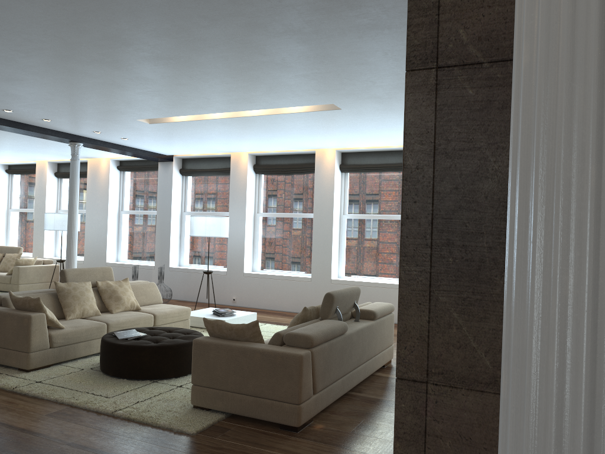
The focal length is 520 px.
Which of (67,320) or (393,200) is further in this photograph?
(393,200)

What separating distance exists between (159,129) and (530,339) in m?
8.16

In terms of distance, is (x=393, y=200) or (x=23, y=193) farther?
(x=23, y=193)

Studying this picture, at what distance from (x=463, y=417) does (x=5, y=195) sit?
48.2 ft

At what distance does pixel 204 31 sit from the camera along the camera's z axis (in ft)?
13.1

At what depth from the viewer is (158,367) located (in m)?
5.03

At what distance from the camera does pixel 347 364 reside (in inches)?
187

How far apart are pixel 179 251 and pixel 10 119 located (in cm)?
452

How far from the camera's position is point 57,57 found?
4727 mm

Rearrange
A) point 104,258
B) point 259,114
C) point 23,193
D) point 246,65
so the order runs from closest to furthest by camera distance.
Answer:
1. point 246,65
2. point 259,114
3. point 104,258
4. point 23,193

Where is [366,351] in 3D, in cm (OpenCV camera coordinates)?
(64, 124, 524)

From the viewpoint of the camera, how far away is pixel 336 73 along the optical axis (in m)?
4.92

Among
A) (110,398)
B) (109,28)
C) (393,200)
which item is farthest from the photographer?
(393,200)

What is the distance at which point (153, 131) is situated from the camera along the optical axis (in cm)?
823

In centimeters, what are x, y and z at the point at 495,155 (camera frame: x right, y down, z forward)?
(59, -22, 160)

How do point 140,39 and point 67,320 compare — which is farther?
point 67,320

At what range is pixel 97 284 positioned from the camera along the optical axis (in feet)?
21.9

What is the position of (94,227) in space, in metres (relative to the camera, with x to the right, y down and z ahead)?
(-4.75, 0.01, 11.96)

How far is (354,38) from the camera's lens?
4041mm

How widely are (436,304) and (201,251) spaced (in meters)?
9.75

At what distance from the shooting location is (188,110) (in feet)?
21.9

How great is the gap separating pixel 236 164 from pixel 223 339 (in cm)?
644

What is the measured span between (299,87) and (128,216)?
7722 mm
